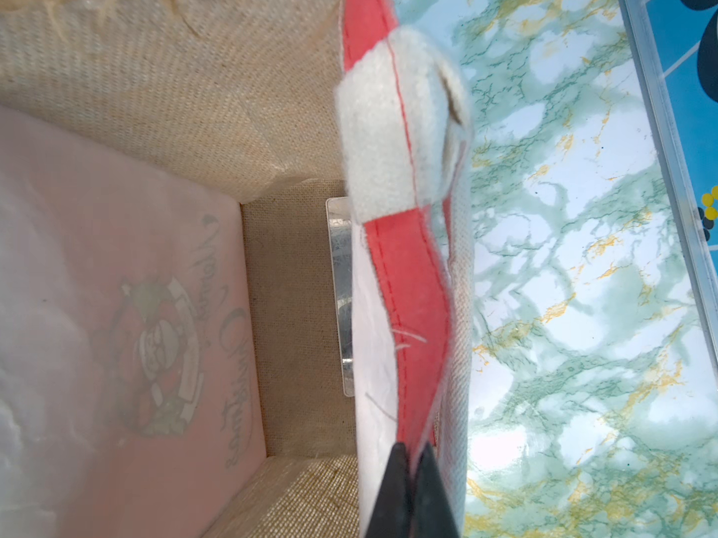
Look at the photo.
### Say the depth of the surface at (161, 89). Use cm.
15.6 cm

### Distance of the surface at (583, 209) from camera < 60 cm? Answer yes or no.
Yes

### The surface at (715, 104) is how far from the surface at (679, 180)? Use cm.
6.3 cm

### The surface at (715, 104) or the surface at (124, 68), which one's closer?
The surface at (124, 68)

### What distance is the surface at (679, 180) from the camera at? Use cm.
28.0 cm

